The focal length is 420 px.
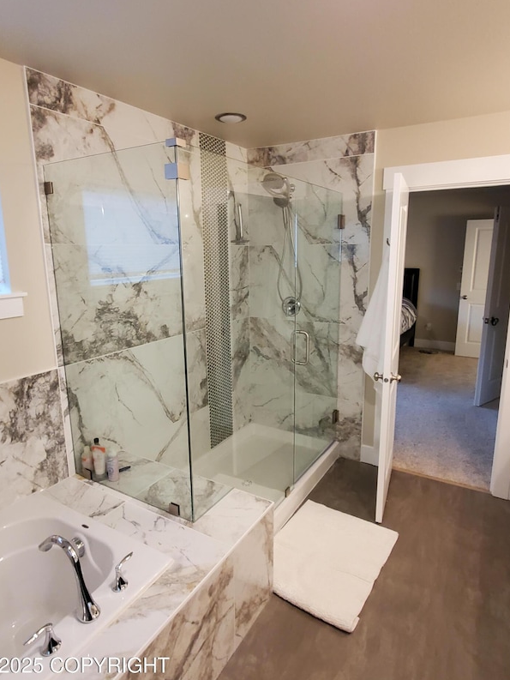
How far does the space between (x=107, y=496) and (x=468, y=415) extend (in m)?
3.54

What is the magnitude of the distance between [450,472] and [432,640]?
1495mm

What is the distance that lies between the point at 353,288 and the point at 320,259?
32 centimetres

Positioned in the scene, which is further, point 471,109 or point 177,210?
point 471,109

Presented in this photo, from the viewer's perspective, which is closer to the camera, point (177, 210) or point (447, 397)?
point (177, 210)

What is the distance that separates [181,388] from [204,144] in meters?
1.64

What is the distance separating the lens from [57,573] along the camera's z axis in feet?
5.82

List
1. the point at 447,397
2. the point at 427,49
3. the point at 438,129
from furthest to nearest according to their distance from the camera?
the point at 447,397, the point at 438,129, the point at 427,49

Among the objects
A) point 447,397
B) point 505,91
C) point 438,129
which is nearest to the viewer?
point 505,91

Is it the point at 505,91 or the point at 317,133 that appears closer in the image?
the point at 505,91

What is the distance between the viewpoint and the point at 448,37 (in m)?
1.51

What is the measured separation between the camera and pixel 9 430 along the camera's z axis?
1874mm

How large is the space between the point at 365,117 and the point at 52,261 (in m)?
1.93

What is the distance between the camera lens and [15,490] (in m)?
1.95

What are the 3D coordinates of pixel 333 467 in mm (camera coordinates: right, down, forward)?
(597, 974, 3192)

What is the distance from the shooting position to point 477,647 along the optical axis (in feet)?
5.76

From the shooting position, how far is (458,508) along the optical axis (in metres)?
2.68

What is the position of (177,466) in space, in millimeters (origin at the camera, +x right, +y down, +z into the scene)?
(-403, 650, 2158)

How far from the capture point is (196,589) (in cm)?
148

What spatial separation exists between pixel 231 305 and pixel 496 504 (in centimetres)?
222

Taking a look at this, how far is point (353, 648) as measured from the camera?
1.77 meters

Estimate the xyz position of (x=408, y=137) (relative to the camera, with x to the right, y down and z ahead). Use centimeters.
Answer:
(99, -130, 264)

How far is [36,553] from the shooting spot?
1.80 metres
